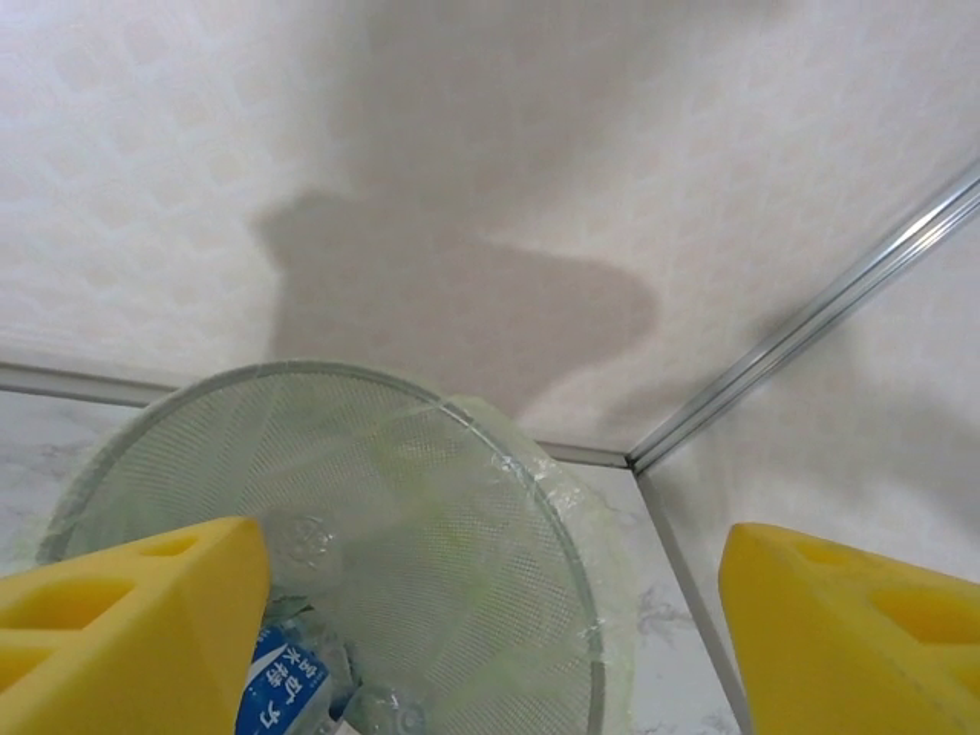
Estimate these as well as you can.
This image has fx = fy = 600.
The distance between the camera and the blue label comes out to 32.8 cm.
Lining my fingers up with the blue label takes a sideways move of 11.4 cm left.
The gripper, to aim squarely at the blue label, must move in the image down.
